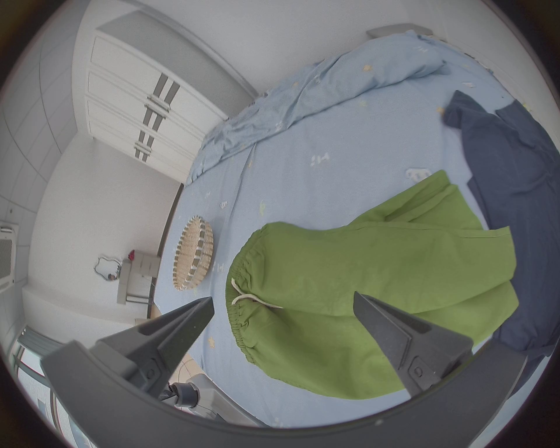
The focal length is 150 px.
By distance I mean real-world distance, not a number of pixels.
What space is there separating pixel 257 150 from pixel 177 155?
1538 mm

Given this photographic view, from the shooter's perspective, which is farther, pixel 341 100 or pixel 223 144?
pixel 223 144

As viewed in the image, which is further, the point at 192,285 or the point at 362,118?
the point at 192,285

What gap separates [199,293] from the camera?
47.7cm

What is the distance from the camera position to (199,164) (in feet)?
2.96

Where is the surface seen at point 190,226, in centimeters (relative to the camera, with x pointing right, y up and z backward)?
(-37.4, -0.8, -57.7)

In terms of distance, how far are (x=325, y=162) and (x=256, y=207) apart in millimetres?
227

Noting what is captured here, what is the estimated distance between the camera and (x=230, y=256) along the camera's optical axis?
1.413 ft

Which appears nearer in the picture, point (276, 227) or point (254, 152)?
point (276, 227)

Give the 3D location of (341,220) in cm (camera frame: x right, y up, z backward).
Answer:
(11.7, 0.8, -27.5)

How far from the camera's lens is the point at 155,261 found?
2.37 metres

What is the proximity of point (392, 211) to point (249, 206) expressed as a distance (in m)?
0.38

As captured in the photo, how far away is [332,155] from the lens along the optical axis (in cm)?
33.7

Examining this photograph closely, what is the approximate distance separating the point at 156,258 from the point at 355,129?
343.5cm

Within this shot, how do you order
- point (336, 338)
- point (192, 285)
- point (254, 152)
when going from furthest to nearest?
point (254, 152), point (192, 285), point (336, 338)

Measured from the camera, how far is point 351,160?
0.30m

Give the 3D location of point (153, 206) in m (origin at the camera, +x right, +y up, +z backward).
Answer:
(-2.429, 0.351, -2.401)

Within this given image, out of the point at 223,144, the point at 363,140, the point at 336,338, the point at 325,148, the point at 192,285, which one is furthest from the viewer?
the point at 223,144

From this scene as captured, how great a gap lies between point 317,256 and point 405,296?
5.43 inches

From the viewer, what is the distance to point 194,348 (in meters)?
0.41

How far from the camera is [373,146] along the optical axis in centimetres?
27.5

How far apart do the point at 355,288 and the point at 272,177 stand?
1.202ft

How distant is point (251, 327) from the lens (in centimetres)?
24.0
